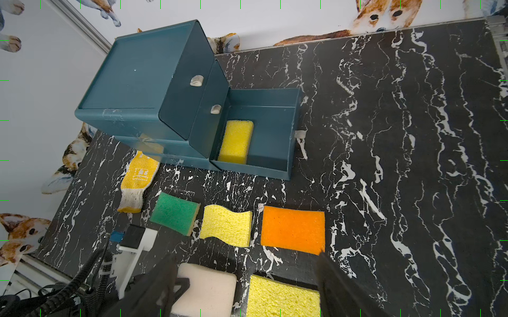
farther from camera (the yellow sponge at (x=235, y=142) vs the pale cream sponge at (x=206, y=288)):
The yellow sponge
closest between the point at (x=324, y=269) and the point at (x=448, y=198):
The point at (x=324, y=269)
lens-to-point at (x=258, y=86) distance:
51.1cm
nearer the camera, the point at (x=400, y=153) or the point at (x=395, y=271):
The point at (x=395, y=271)
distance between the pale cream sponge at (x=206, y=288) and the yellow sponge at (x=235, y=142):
28.8cm
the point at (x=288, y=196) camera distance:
37.6cm
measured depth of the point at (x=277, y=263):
34.0cm
